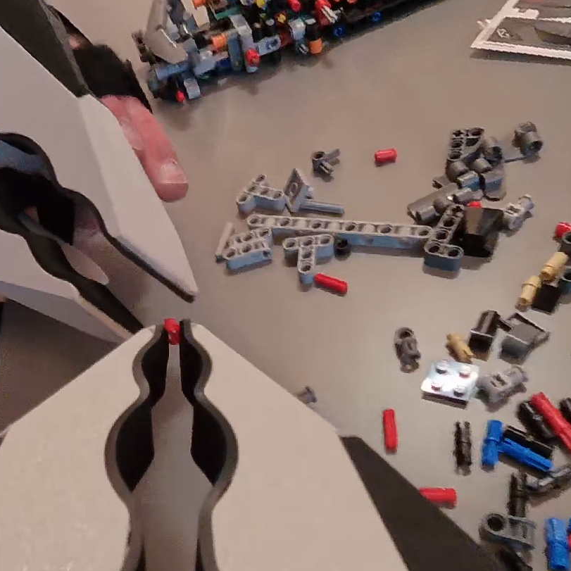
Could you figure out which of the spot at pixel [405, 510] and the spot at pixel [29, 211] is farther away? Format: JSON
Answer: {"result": "spot at pixel [29, 211]"}
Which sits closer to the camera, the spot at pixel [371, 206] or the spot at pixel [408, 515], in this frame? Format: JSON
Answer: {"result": "spot at pixel [408, 515]"}
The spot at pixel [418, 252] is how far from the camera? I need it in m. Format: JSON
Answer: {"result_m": 0.278}
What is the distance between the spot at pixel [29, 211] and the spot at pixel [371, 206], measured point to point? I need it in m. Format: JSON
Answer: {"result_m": 0.168}
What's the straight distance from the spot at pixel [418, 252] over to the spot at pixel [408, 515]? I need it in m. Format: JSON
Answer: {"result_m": 0.205}
